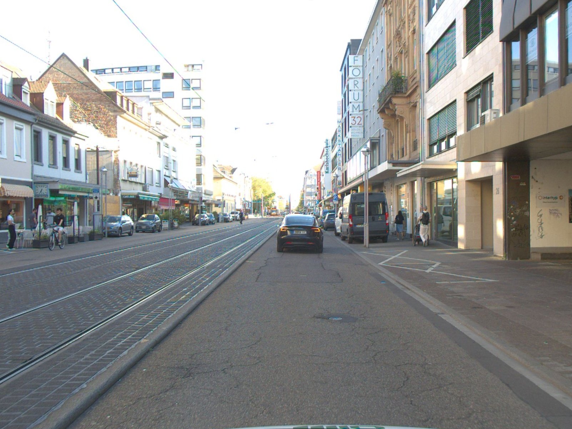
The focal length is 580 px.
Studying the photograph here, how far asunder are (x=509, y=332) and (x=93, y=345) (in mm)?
4922

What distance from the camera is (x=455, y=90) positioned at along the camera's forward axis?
2373 cm

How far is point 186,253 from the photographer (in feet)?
65.7

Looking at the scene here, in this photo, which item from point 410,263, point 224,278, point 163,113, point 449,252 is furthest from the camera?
point 163,113

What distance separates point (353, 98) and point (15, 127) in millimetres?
30483

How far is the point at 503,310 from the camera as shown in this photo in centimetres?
863

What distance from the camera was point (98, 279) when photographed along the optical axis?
1262cm

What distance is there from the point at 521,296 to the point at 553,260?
290 inches

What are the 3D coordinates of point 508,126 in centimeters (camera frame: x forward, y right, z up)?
(1378, 540, 203)

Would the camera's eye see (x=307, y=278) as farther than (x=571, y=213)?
No

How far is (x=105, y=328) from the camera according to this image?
7.41 m

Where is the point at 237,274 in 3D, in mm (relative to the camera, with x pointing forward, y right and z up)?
(14153, -1178, -1398)

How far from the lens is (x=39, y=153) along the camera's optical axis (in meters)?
38.0

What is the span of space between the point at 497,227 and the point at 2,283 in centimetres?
1465

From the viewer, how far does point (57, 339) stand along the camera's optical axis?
6716mm

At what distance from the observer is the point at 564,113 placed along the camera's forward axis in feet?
35.4

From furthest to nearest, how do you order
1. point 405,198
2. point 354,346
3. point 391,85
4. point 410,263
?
1. point 405,198
2. point 391,85
3. point 410,263
4. point 354,346

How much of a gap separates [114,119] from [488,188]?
1598 inches

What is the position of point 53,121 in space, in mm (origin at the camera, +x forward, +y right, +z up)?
(39946, -15830, 6020)

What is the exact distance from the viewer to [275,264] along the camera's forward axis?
1685cm

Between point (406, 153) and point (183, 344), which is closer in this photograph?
point (183, 344)

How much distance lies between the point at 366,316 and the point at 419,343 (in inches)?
70.9

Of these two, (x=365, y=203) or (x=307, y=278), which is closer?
(x=307, y=278)
